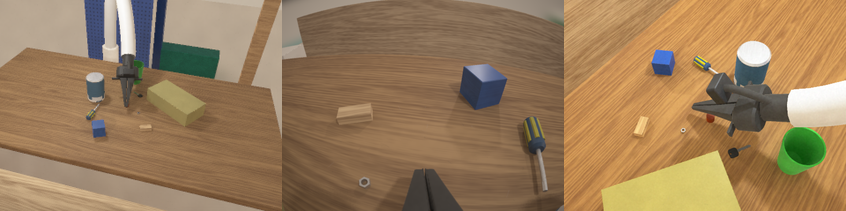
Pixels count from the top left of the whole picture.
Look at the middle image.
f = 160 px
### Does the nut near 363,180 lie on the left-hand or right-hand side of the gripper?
left

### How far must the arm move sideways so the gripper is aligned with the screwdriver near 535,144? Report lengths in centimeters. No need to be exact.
12 to the right

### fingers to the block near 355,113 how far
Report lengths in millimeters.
117

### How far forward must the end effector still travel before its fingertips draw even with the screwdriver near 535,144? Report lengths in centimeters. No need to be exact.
2

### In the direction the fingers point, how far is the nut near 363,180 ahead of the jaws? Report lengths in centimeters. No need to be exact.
2

